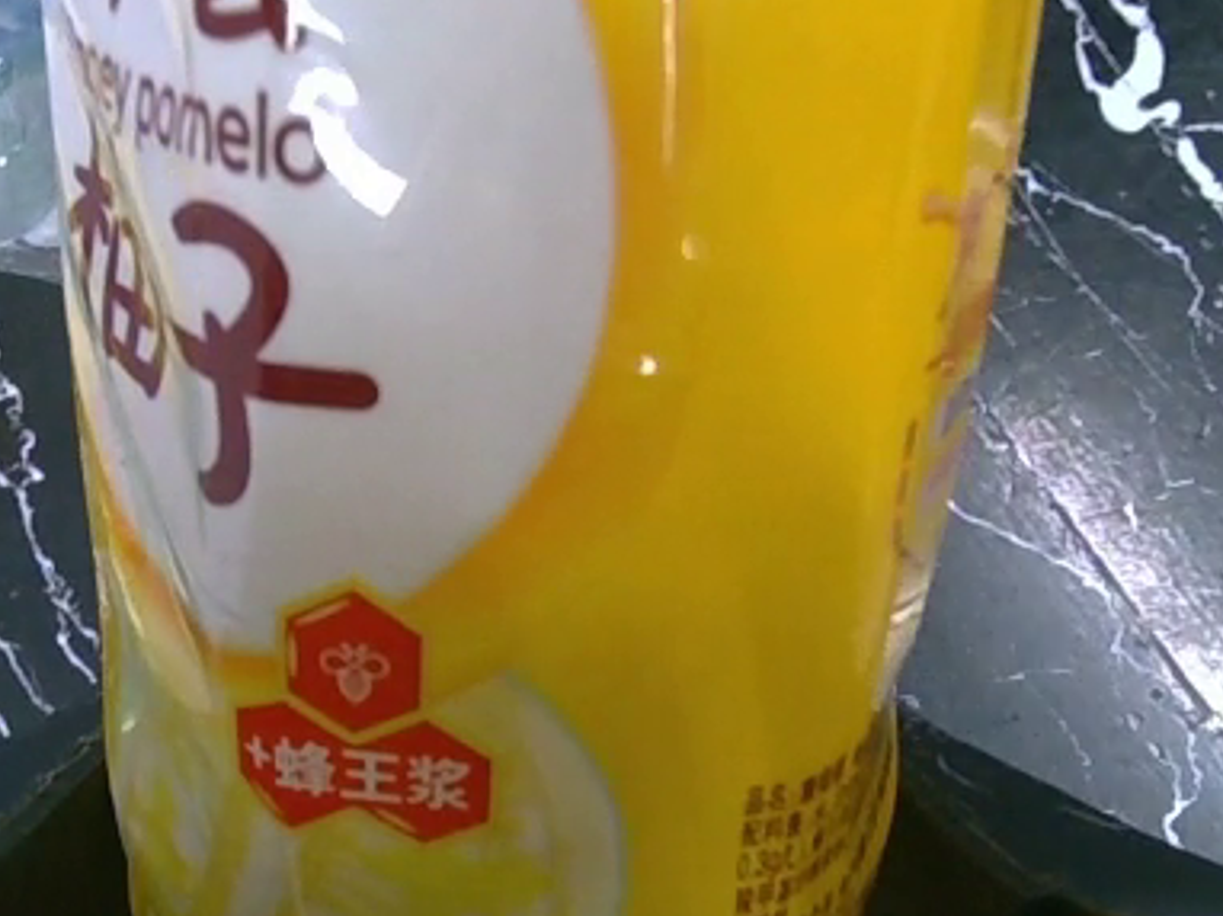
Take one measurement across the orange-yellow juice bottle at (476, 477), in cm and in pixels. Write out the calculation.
True size ≈ 5.2 cm
Edges: (91, 477), (946, 477)
Size in the image = 946 − 91 = 855 px
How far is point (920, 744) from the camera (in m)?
0.103
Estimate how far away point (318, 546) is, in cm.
6.7
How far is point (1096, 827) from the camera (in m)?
0.086
